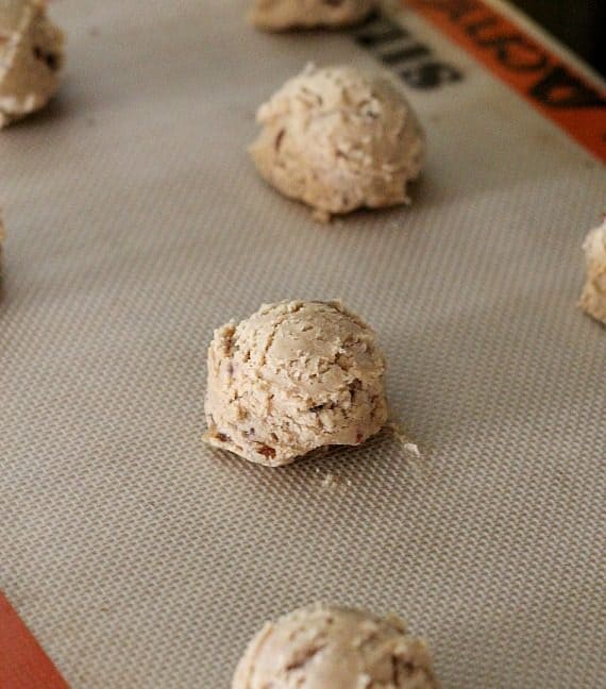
From the lens, the cookie dough ball located at x=334, y=654 is about 13.3 inches away.
The vector from the surface at x=2, y=317 to the cookie dough ball located at x=334, y=654 has a length of 5.6 inches.
From where the picture was taken, the surface at x=297, y=426 is about 15.4 inches away.
The camera sees the surface at x=2, y=317 at a depth of 17.2 inches.
The distance separating the surface at x=297, y=426 and the surface at x=10, y=125 is roughly 6.1 inches.
